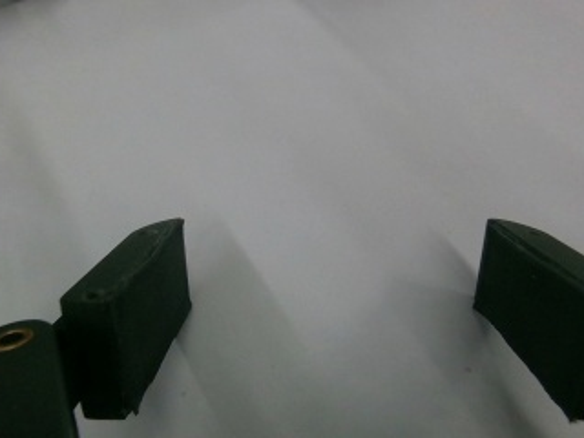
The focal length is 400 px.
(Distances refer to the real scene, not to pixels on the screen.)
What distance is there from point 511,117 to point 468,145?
21mm

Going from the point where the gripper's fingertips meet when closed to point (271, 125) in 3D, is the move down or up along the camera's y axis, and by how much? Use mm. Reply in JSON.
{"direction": "up", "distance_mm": 38}

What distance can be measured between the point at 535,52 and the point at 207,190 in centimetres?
13.3

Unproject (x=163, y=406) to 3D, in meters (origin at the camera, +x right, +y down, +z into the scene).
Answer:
(-0.030, 0.043, 0.092)

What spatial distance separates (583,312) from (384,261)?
2.03 inches

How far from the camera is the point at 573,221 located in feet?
0.370

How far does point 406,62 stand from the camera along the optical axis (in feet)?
0.479

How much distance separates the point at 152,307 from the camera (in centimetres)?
7.4

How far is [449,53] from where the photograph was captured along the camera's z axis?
0.148 metres

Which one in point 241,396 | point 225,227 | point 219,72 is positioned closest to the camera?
point 241,396

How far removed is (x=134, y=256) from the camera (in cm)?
7.4

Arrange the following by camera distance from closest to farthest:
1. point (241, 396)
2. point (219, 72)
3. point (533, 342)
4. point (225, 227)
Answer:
point (533, 342) < point (241, 396) < point (225, 227) < point (219, 72)

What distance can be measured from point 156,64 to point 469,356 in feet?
0.463

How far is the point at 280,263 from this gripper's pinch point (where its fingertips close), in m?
0.016

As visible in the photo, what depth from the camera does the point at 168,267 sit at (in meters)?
0.080

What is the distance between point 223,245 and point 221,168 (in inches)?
1.04

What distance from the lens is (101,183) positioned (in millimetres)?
123

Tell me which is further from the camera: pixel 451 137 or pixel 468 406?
pixel 451 137

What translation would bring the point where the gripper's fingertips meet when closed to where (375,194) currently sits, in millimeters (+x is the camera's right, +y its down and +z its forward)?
(14, -14, 6)

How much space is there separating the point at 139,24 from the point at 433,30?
0.385ft

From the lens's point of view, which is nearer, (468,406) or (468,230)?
(468,406)

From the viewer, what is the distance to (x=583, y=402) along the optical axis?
0.062m

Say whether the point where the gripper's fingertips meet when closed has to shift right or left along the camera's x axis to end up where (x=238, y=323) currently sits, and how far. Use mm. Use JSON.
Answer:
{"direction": "left", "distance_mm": 25}

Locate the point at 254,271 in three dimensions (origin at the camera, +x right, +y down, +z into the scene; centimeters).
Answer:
(-1.0, 1.4, 10.8)

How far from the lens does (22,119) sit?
0.447ft

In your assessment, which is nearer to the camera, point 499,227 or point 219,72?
point 499,227

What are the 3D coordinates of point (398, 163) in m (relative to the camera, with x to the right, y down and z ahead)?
(0.034, -0.017, 0.124)
